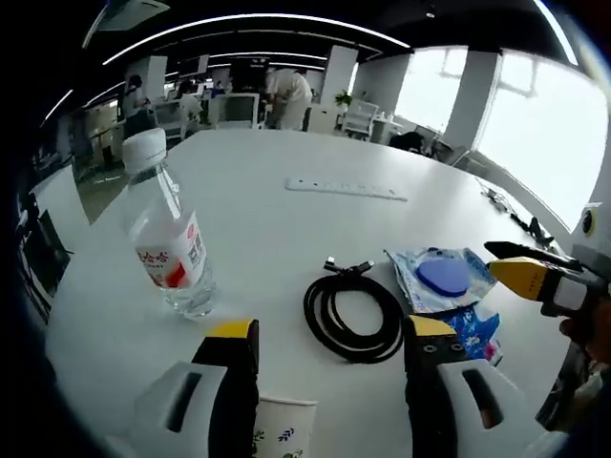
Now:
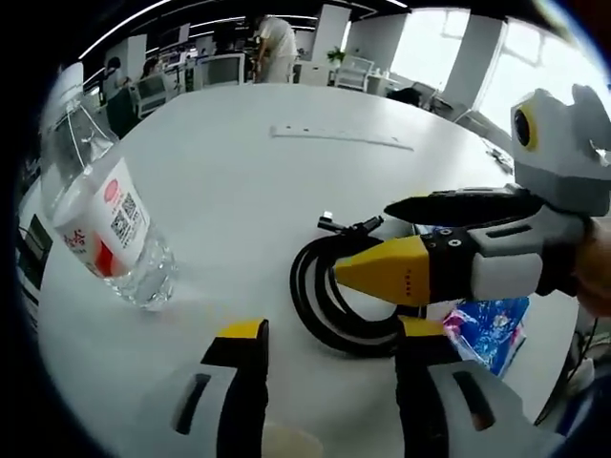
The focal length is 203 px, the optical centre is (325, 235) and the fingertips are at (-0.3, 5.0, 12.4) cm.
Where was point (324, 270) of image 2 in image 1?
[327, 300]
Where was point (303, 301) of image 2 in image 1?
[311, 320]
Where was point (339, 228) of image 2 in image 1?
[339, 269]
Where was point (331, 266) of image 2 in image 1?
[333, 297]
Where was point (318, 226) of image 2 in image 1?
[324, 268]
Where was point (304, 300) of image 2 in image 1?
[312, 319]
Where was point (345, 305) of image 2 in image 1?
[343, 324]
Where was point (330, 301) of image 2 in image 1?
[332, 321]
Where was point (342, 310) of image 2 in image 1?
[341, 328]
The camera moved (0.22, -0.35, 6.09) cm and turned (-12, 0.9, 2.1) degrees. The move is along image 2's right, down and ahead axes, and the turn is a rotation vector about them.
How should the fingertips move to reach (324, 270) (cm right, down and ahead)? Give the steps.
Same point in image 1: (327, 300)
Lens distortion: too large to triangulate
Estimated depth: about 15.8 cm
Right of the camera = (x - centre x) * depth / focal length = (324 - 325) * 15.8 / 203 = -0.1 cm
Down from the camera = (y - centre y) * depth / focal length = (270 - 235) * 15.8 / 203 = 2.7 cm
From the fingertips = (right, down, depth) - fingertips = (-0.1, 2.7, 15.8) - (-0.3, 5.0, 12.4) = (0.2, -2.3, 3.4) cm
Between the fingers? no
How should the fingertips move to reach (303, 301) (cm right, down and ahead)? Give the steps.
Same point in image 1: (311, 320)
Lens distortion: too large to triangulate
Estimated depth: about 14.0 cm
Right of the camera: about -1.6 cm
Down from the camera: about 4.7 cm
From the fingertips = (right, down, depth) - fingertips = (-1.6, 4.7, 14.0) - (-0.3, 5.0, 12.4) = (-1.3, -0.3, 1.6) cm
Between the fingers? no
